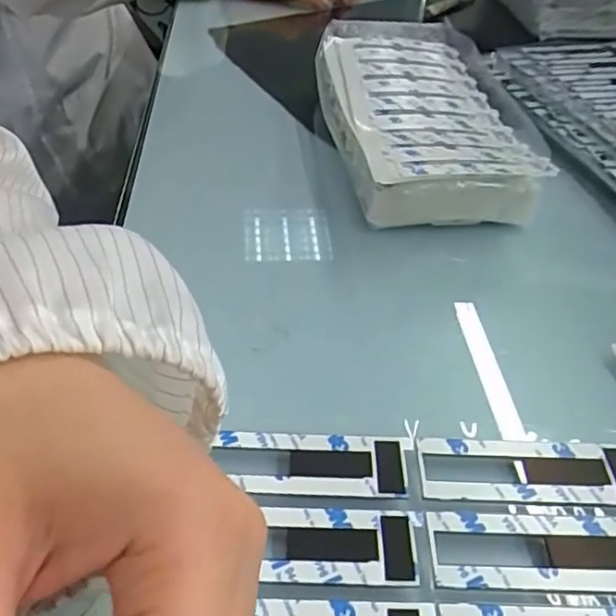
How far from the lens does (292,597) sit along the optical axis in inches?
7.94

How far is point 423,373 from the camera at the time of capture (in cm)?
45.6

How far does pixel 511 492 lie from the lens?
0.233 m

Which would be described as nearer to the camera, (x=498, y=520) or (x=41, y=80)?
(x=498, y=520)

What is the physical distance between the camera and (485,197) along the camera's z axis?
0.344 metres

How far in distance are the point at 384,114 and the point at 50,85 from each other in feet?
2.003

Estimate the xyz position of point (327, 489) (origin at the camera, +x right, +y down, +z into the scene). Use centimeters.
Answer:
(0.7, 6.8, 23.1)

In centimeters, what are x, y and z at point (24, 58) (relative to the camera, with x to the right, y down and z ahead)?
(-37.0, -32.6, 80.7)

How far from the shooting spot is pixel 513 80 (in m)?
0.487

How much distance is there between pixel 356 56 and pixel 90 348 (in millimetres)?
392

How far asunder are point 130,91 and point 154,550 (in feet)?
2.925

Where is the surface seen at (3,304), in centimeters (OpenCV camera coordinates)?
(-7.1, -0.1, 14.4)

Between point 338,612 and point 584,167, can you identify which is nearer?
point 338,612

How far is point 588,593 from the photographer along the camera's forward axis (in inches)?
8.13

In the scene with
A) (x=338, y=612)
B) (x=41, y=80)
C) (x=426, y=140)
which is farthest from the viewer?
(x=41, y=80)

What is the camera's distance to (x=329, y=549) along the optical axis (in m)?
0.215

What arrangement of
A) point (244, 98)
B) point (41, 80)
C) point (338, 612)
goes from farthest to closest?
1. point (41, 80)
2. point (244, 98)
3. point (338, 612)

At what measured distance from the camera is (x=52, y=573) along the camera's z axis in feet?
0.399

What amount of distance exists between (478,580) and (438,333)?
0.766 feet

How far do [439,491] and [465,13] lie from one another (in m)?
0.595

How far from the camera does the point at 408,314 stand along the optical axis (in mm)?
425

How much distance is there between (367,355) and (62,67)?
0.621 meters

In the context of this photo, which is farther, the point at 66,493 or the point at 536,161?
the point at 536,161
